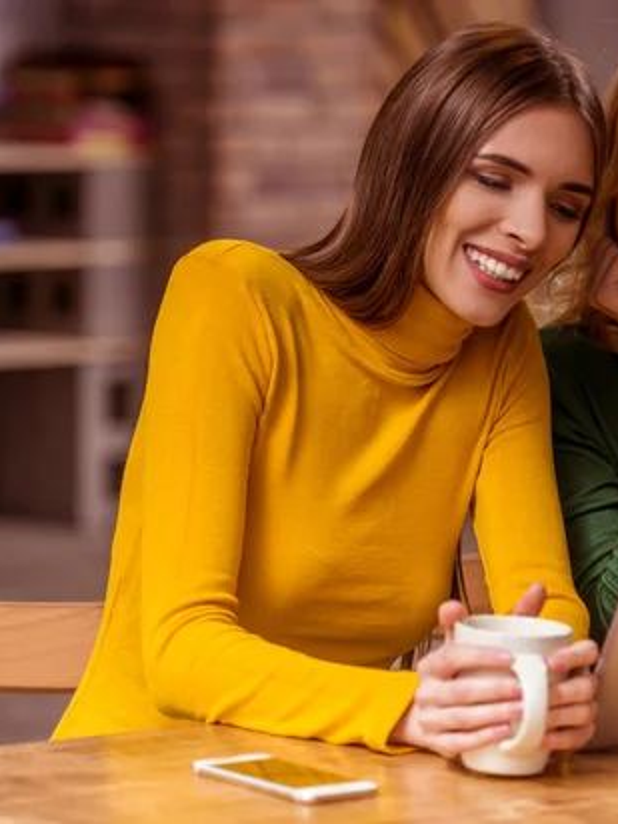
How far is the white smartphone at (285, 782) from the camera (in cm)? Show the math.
Opposite edges: (205, 758), (359, 798)
Actual size across the line of sight ≈ 11.1 cm
Size in pixels = √((359 - 205)² + (798 - 758)²) = 159 px
Focal length ≈ 3490 px
Depth = focal length · actual size / size in pixels = 3490 · 11.1 / 159 = 243.6 cm
